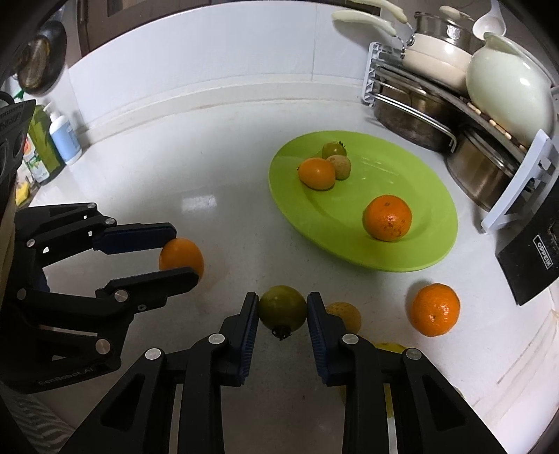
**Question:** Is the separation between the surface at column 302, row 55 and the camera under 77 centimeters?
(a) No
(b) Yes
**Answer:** b

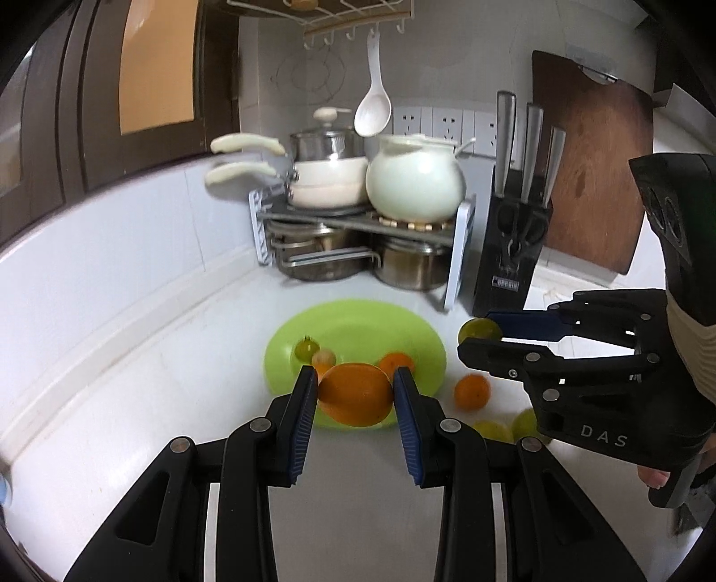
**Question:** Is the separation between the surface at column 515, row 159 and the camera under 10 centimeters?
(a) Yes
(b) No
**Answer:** b

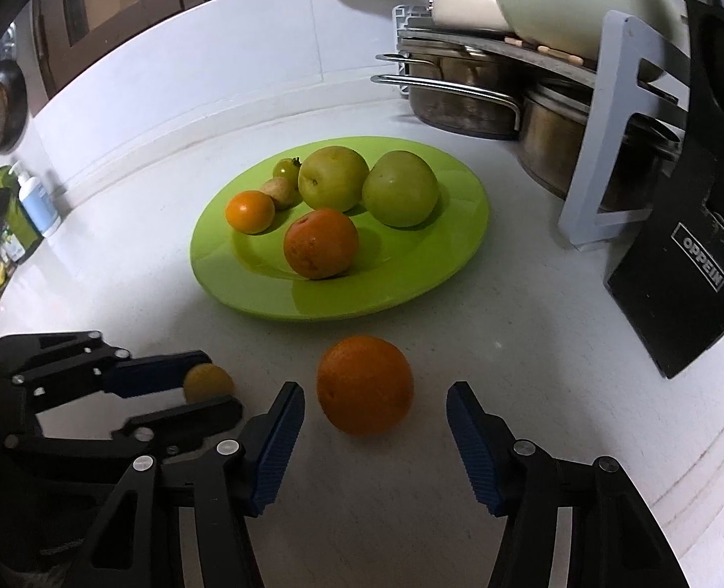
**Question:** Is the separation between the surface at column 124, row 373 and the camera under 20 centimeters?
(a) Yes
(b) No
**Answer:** a

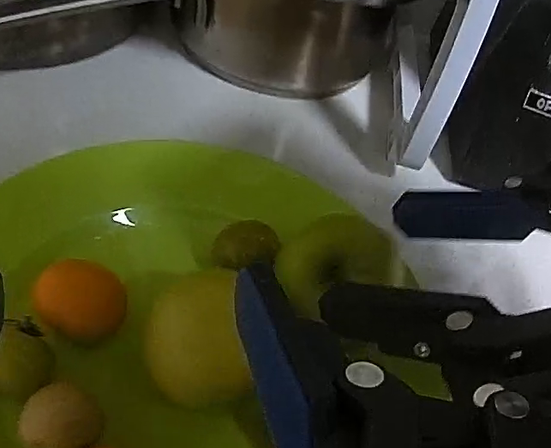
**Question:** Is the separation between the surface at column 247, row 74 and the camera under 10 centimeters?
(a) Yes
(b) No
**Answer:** b

